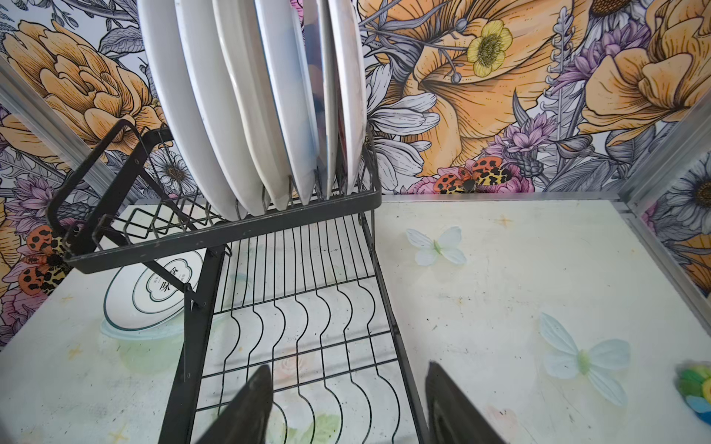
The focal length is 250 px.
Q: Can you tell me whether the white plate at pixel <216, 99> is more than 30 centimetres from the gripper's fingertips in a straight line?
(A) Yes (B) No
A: B
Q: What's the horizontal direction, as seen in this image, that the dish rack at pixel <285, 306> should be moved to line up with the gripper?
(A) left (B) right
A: B
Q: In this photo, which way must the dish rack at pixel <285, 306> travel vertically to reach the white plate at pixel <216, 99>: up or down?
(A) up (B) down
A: A
